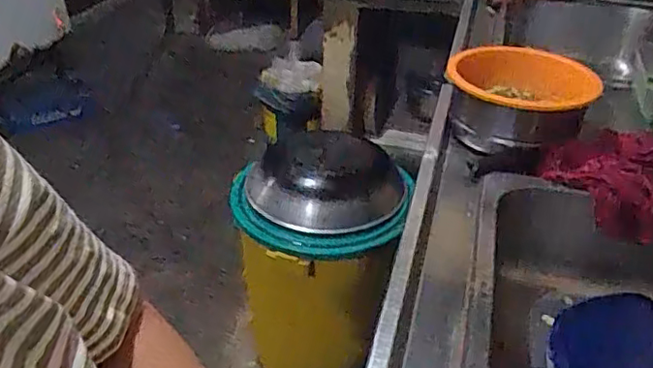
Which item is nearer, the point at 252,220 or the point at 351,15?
the point at 252,220

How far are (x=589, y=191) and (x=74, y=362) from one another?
2.822 feet

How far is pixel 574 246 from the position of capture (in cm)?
96.1

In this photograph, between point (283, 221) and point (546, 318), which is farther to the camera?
point (283, 221)

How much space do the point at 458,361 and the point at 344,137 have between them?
0.815 meters

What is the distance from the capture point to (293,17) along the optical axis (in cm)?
256.5

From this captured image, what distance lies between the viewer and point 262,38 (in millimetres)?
2614

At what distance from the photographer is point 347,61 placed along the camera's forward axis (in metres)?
2.023

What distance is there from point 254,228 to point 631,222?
715 mm

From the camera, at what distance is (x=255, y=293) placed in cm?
140.1

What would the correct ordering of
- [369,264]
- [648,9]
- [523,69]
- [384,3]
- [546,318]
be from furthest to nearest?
[384,3]
[648,9]
[369,264]
[523,69]
[546,318]

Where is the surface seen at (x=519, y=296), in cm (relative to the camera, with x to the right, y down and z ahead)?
(32.6, 19.0, 98.2)

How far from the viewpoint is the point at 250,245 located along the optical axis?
4.357ft

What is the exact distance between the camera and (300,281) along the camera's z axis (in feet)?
4.287

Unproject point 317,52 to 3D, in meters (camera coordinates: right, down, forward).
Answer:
(-0.034, -0.478, 2.119)

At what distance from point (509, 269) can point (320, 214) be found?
0.404 metres

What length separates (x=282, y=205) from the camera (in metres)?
1.247

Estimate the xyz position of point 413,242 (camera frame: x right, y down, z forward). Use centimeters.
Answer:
(11.7, 7.9, 78.4)

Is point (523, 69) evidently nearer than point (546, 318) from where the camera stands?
No

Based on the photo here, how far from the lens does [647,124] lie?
46.33 inches

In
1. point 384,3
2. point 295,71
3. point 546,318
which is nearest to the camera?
point 546,318

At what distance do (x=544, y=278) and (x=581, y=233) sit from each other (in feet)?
0.321

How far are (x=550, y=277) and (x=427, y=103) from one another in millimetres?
1378
